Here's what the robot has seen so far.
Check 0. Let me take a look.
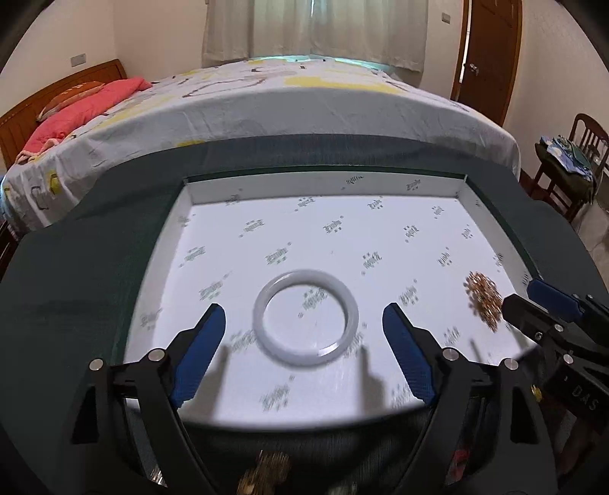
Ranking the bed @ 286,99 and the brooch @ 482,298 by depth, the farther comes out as the bed.
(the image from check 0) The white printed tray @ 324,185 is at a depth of 0.23 meters.
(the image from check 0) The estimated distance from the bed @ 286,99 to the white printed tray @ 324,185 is 0.26 meters.
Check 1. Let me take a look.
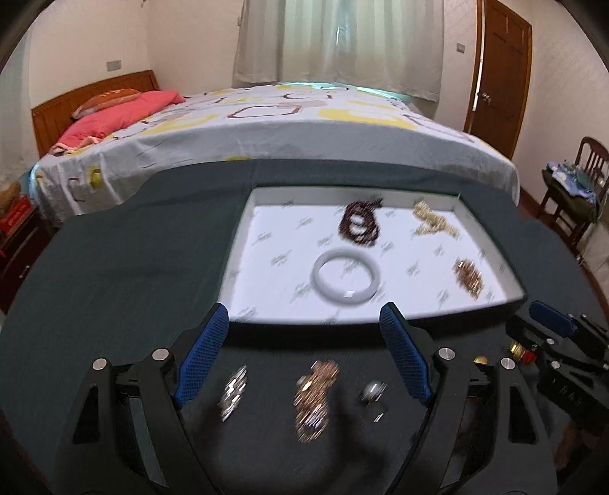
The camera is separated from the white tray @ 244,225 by 0.27 meters.
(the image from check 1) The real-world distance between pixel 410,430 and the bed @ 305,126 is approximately 0.56 meters.
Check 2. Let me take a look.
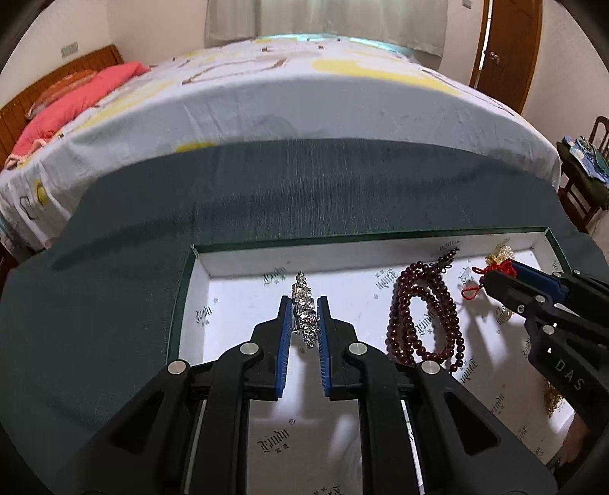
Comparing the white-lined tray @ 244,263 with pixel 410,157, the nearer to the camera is the white-lined tray @ 244,263.
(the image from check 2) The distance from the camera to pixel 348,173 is 0.25 meters.
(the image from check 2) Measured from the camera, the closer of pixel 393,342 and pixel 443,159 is pixel 393,342.
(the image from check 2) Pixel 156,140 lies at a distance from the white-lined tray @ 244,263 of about 0.31 meters.
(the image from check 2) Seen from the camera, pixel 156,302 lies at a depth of 0.15 meters.
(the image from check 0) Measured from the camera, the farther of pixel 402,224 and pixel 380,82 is pixel 380,82.
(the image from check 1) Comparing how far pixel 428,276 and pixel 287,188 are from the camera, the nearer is pixel 428,276.
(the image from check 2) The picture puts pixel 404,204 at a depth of 0.22 meters.
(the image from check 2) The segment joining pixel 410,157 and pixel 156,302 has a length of 0.32 meters.
